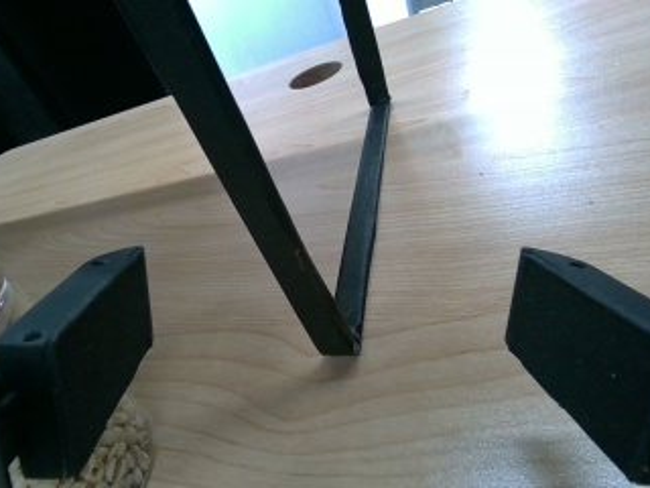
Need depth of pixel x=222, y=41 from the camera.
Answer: It's about 68.0 in away.
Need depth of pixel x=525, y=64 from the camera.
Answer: It's about 10.8 in away.
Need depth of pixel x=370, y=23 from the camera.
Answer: It's about 10.4 in away.
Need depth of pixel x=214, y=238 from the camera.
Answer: It's about 9.6 in away.
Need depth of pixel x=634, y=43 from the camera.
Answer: It's about 9.9 in away.
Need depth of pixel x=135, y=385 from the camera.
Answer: It's about 7.0 in away.
